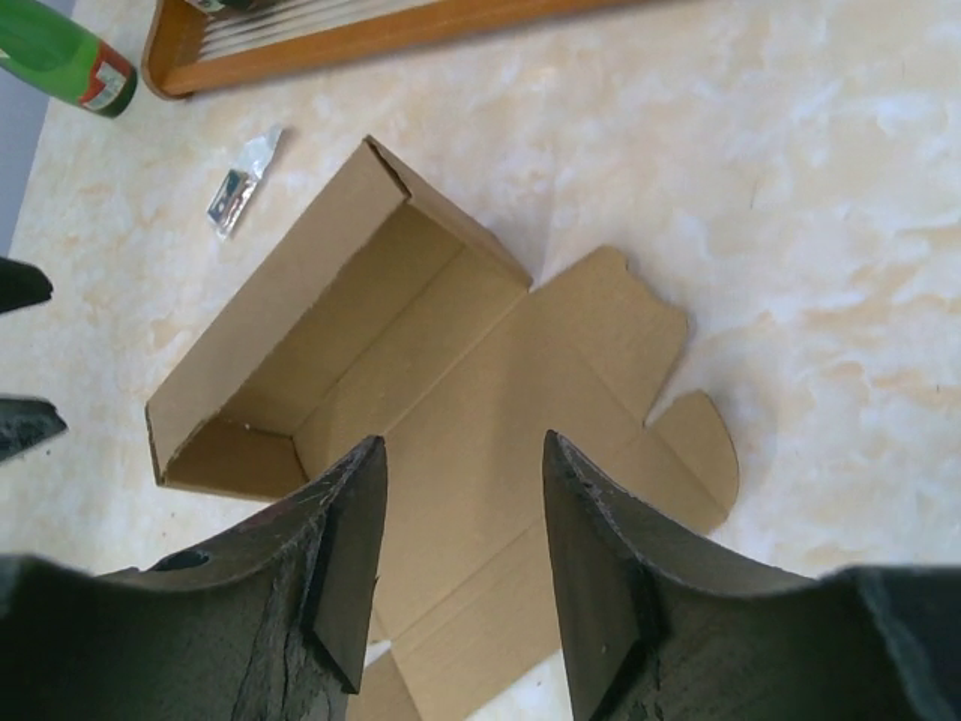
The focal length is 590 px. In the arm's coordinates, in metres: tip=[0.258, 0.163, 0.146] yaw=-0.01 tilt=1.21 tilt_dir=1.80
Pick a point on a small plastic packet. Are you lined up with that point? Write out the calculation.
Small plastic packet: at (245, 176)
Spot straight below the gripper: (625, 480)
Error right in the image ≈ -0.271 m
Error up in the image ≈ 0.232 m
Image right, in the arm's axes = (cos(yaw), sin(yaw)) = (cos(-0.01), sin(-0.01)) = (1.000, -0.010)
Image up, in the arm's axes = (-sin(yaw), cos(yaw)) = (0.010, 1.000)
Move = error right · image right + error up · image up = -0.271 · (1.000, -0.010) + 0.232 · (0.010, 1.000) = (-0.269, 0.235) m
Target = tip + move = (0.258, 0.163) + (-0.269, 0.235) = (-0.011, 0.398) m
Distance to move = √((-0.269)² + 0.235²) = 0.357 m
Lined up (within 0.02 m)? 0.357 ≥ 0.02, so no
